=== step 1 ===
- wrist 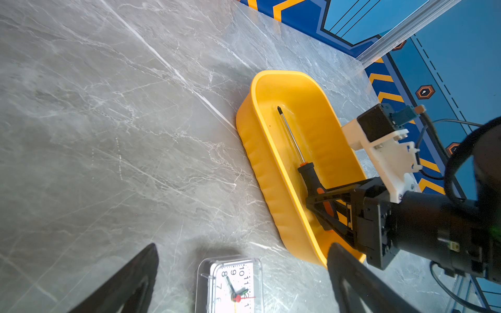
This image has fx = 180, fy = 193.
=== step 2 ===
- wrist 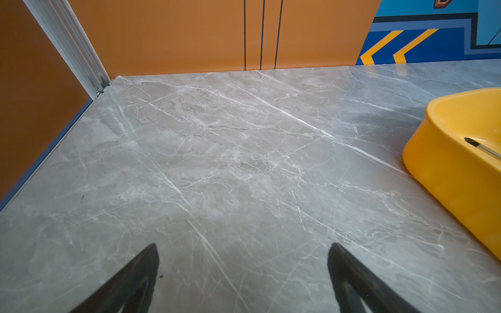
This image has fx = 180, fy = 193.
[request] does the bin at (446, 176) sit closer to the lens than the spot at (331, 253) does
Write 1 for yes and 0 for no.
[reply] 0
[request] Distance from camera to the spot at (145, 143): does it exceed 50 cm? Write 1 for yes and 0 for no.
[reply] 0
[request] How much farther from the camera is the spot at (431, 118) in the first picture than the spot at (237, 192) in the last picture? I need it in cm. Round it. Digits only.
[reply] 39
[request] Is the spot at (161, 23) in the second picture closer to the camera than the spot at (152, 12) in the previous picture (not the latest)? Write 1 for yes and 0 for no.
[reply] 0
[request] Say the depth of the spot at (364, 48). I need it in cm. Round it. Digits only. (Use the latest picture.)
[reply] 41
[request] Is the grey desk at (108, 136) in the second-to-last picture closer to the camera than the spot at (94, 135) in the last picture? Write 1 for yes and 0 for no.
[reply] 1
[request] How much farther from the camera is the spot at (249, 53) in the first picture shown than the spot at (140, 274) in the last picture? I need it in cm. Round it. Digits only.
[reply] 25
